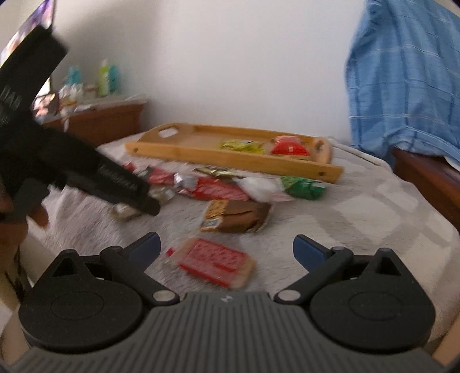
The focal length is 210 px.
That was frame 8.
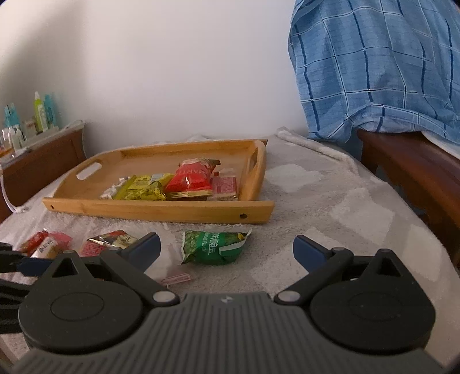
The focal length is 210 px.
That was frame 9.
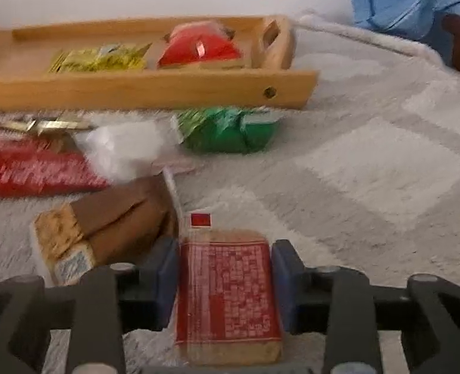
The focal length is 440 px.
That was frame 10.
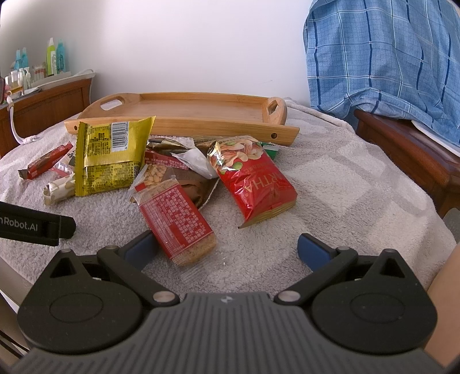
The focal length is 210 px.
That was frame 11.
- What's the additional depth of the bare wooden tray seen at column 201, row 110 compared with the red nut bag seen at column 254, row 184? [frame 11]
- about 230 millimeters
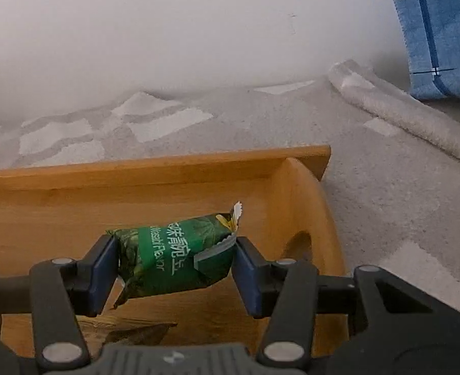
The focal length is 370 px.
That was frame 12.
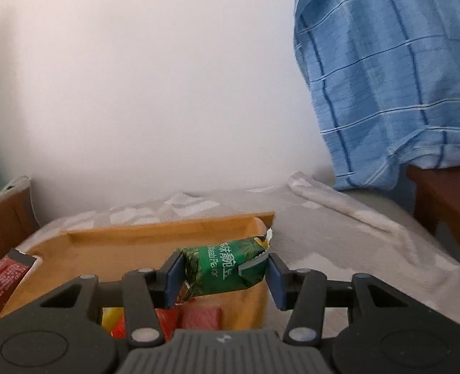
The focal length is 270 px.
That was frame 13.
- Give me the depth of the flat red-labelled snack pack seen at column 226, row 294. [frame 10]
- about 124 millimeters
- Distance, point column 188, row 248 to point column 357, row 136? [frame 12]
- about 228 millimeters
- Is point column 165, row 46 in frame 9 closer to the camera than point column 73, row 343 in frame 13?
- nope
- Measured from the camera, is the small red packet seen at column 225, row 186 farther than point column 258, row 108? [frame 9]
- nope
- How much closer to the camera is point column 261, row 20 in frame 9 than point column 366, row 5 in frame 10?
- 160 millimeters
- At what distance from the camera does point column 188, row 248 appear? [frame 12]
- about 129 millimeters
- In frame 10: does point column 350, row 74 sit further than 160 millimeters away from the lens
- yep
